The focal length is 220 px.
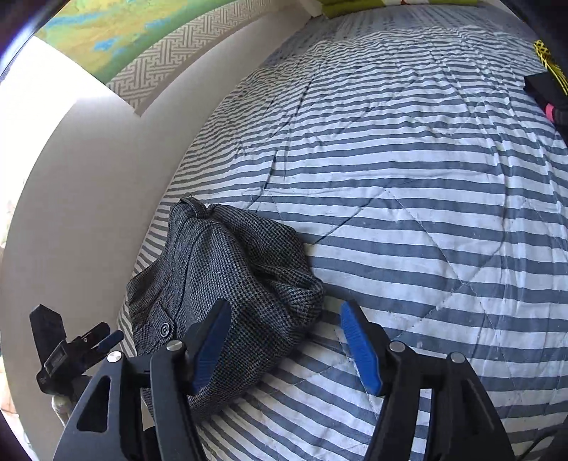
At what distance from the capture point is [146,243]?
50.0cm

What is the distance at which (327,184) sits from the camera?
0.22m

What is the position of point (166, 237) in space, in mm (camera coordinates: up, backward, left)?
(20, -419, 252)

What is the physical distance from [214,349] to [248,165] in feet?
0.97

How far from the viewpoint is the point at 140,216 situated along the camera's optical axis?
548mm

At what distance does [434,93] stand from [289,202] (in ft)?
0.77

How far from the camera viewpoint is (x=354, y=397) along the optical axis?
0.12 meters

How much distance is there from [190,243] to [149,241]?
0.38 meters

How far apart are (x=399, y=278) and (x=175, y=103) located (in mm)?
779

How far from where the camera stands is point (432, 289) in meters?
0.12

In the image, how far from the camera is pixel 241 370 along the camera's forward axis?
5.67 inches

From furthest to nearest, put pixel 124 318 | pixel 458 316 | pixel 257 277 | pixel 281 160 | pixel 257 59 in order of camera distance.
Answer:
pixel 257 59
pixel 124 318
pixel 281 160
pixel 257 277
pixel 458 316

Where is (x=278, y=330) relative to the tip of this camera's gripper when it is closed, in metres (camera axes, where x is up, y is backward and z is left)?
(-0.022, -0.016, 0.006)

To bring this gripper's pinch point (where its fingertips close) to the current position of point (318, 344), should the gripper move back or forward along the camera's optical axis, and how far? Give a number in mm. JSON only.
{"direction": "forward", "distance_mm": 27}

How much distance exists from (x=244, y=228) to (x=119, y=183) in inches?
21.13

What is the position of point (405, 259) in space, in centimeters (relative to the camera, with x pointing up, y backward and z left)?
(-1.0, -14.3, -8.8)

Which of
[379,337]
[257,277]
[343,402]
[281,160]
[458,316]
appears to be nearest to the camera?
[379,337]

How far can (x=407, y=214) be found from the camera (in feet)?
0.51

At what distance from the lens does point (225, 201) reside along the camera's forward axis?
1.046 feet

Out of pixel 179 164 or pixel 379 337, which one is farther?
pixel 179 164

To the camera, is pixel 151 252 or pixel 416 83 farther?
pixel 151 252

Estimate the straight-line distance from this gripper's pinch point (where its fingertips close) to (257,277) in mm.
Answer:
50

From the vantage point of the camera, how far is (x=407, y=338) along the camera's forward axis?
12.2cm

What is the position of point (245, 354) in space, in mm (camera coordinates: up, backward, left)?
(-78, -144, 28)

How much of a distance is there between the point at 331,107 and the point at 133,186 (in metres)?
0.57

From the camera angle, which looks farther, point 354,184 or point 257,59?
point 257,59

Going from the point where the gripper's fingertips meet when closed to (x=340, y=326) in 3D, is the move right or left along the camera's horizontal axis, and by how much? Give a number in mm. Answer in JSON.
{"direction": "right", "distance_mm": 40}
